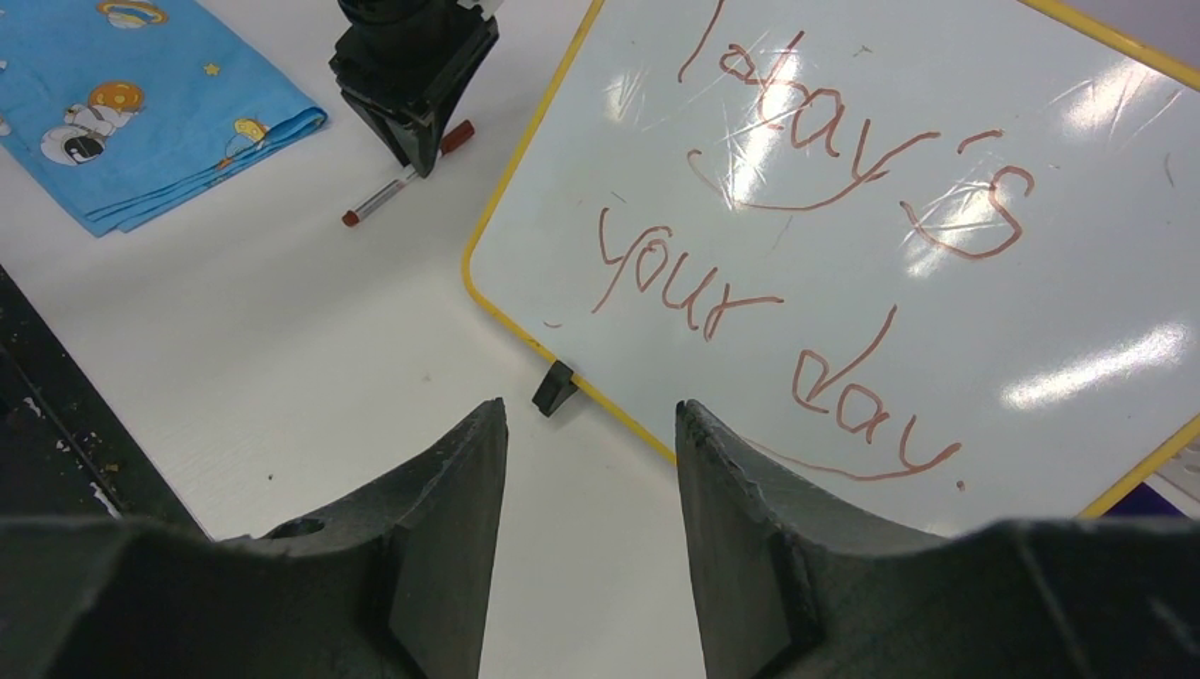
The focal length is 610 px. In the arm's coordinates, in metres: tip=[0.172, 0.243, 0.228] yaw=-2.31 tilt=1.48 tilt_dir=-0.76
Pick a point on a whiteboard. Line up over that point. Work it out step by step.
Whiteboard: pixel (839, 227)
Where the gripper would land: (532, 595)
Gap right in the picture ≈ 0.131 m
Gap up in the picture ≈ 0.143 m
Picture right, in the arm's axes = (cos(yaw), sin(yaw)) = (cos(-2.31), sin(-2.31)) = (-0.674, -0.739)
Picture up, in the arm's axes = (-sin(yaw), cos(yaw)) = (0.739, -0.674)
Move = gap right * picture right + gap up * picture up = 0.131 * (-0.674, -0.739) + 0.143 * (0.739, -0.674) = (0.017, -0.193) m
Goal = tip + move = (0.172, 0.243) + (0.017, -0.193) = (0.189, 0.050) m
Distance to move = sqrt(0.017^2 + (-0.193)^2) = 0.194 m
Lined up before the move (within 0.02 m)? 0.194 >= 0.02, so no
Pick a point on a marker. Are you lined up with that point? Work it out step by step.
Marker: pixel (351, 219)
Where the gripper would land: (532, 595)
Gap right in the picture ≈ -0.145 m
Gap up in the picture ≈ 0.247 m
Picture right, in the arm's axes = (cos(yaw), sin(yaw)) = (cos(-2.31), sin(-2.31)) = (-0.674, -0.739)
Picture up, in the arm's axes = (-sin(yaw), cos(yaw)) = (0.739, -0.674)
Move = gap right * picture right + gap up * picture up = -0.145 * (-0.674, -0.739) + 0.247 * (0.739, -0.674) = (0.280, -0.059) m
Goal = tip + move = (0.172, 0.243) + (0.280, -0.059) = (0.452, 0.184) m
Distance to move = sqrt(0.280^2 + (-0.059)^2) = 0.286 m
Lined up (within 0.02 m)? 0.286 >= 0.02, so no
